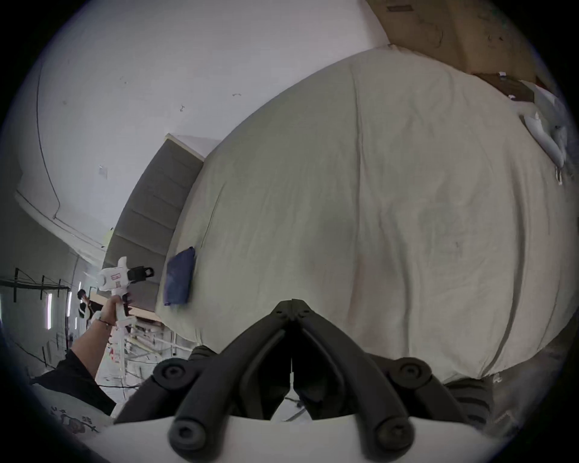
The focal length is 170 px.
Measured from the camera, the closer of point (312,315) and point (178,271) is point (312,315).
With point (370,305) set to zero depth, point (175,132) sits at 77.4 cm.
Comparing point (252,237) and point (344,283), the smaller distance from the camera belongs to point (344,283).
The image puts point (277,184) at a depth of 39.1 cm.
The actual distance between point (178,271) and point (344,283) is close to 53.1 cm.
